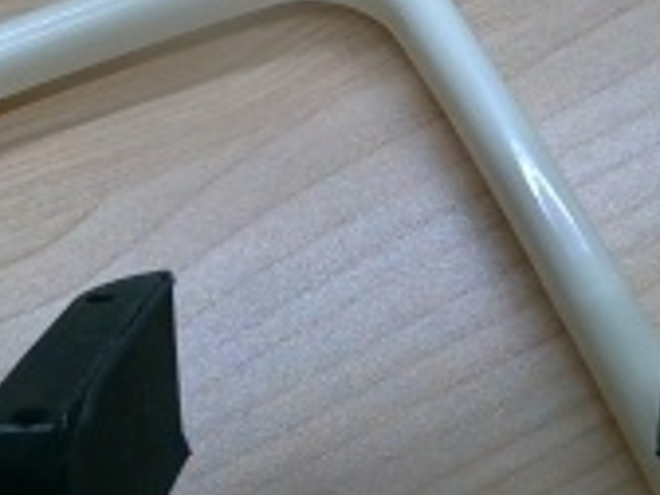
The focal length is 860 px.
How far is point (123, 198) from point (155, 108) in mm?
19

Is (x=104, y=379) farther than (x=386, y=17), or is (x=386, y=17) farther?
(x=386, y=17)

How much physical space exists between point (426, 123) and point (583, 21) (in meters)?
0.04

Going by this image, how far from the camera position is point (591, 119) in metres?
0.15

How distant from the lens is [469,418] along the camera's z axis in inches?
4.97

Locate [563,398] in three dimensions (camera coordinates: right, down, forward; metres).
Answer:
(0.035, 0.023, 0.126)

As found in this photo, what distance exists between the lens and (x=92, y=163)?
0.497 ft

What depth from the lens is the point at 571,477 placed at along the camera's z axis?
12.1 cm

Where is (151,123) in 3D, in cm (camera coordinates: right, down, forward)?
(-3.2, -2.2, 15.4)

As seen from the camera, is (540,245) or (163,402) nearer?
(163,402)

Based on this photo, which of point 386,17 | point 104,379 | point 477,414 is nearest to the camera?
point 104,379

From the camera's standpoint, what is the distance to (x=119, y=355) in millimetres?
83

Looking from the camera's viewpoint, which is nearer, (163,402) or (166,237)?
(163,402)

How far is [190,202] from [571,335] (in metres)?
0.07

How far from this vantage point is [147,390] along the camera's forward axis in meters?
0.09

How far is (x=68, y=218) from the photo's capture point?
5.79 inches

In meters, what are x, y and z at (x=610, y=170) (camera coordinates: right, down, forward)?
(0.047, -0.013, 0.142)

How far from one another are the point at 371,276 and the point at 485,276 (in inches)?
0.71

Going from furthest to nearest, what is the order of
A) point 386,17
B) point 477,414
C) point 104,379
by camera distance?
point 386,17
point 477,414
point 104,379

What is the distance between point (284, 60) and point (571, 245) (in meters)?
0.06

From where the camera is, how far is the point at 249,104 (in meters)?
0.15

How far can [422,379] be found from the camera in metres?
0.13
